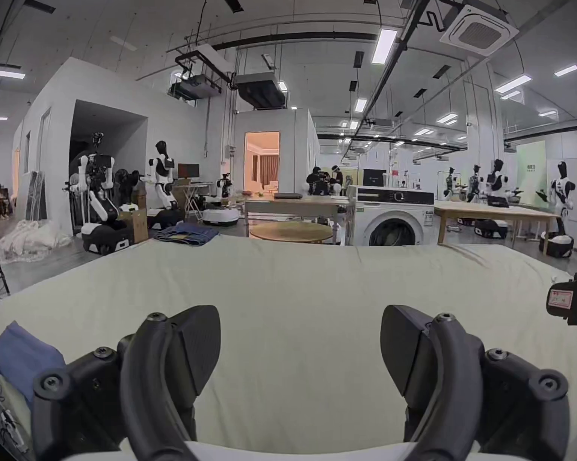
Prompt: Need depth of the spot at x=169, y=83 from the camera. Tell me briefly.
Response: The camera is separated from the spot at x=169, y=83 by 4432mm.

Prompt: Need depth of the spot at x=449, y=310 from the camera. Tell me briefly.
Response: The camera is separated from the spot at x=449, y=310 by 418mm.

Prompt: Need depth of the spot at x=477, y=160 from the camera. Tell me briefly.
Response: The camera is separated from the spot at x=477, y=160 by 4407mm.

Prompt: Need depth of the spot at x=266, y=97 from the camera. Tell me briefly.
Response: The camera is separated from the spot at x=266, y=97 by 4970mm.

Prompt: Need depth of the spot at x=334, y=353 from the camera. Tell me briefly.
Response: The camera is separated from the spot at x=334, y=353 by 343mm.

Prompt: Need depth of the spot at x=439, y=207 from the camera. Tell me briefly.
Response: The camera is separated from the spot at x=439, y=207 by 1278mm.

